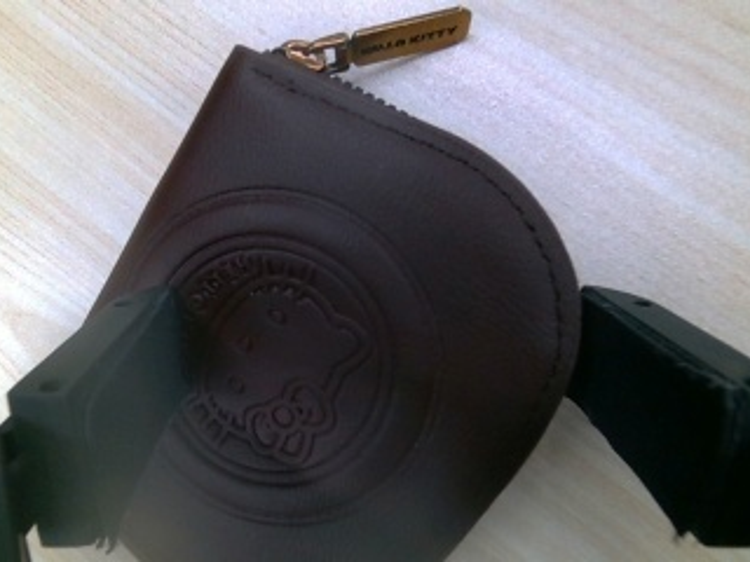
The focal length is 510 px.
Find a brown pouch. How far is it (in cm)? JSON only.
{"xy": [352, 247], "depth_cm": 8.8}
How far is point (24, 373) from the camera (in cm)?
14.0
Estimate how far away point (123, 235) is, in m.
0.127
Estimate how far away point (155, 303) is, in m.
0.084
